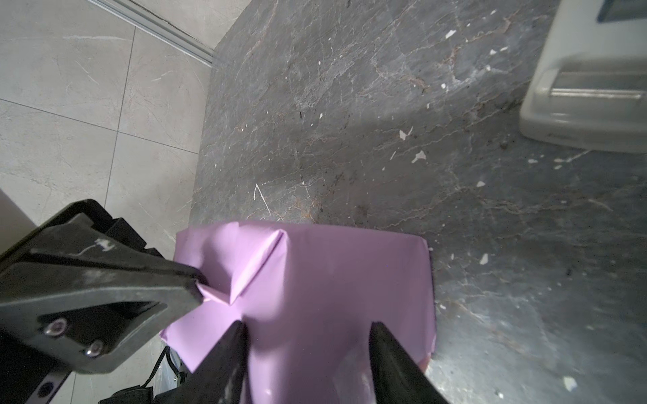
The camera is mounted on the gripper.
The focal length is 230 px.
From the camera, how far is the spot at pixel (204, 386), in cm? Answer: 6.1
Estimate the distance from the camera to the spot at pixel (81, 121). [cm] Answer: 53.0
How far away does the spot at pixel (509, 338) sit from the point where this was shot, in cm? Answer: 12.9
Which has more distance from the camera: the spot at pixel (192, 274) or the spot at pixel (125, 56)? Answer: spot at pixel (125, 56)
